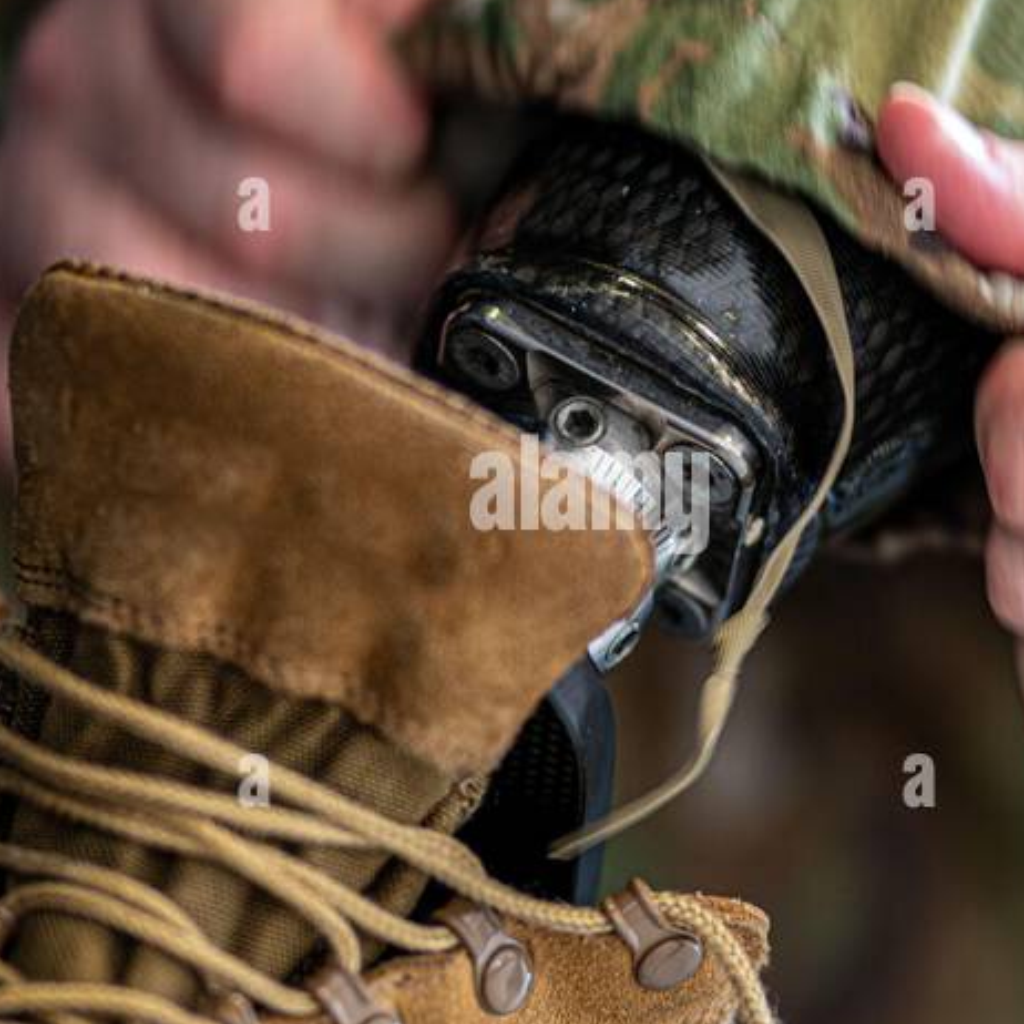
Where along the depth axis is the boot tongue @ (271, 581), counting from the camera? Report lengths in centimeters. Answer in a sentence. In this image, the depth of the boot tongue @ (271, 581) is roughly 64.2 centimetres.
Where along the depth axis is the point at (887, 309), counting from the camera? Report lengths in centimeters. Answer in a sentence. In this image, the depth of the point at (887, 309) is roughly 69.5 centimetres.
Where along the depth axis is the point at (87, 60), counting from the camera? Report lengths in centimeters. Answer in a sentence. In this image, the depth of the point at (87, 60) is roughly 82.4 centimetres.
Where along the depth axis is the point at (907, 612), counting from the camera? Report lengths in centimeters. Answer in a sentence. In this image, the depth of the point at (907, 612) is roughly 95.5 centimetres.
Where along the depth axis is the point at (989, 967), counting from the camera? Report lengths in centimeters. Answer in a sentence. In this image, the depth of the point at (989, 967) is roughly 96.3 centimetres.
How far apart are the point at (989, 967) and the boot tongue @ (271, 581) in real space, point to point? Report lengths in centimeters. Answer in a sentence. Measured in 3D, the distance from the point at (989, 967) to the boot tongue @ (271, 581) is 36.1 centimetres.
Calculate the distance from the point at (87, 60) to the point at (887, 309). Report lengths in centimeters. Answer in a sentence. The actual distance between the point at (87, 60) and the point at (887, 309) is close to 20.5 centimetres.
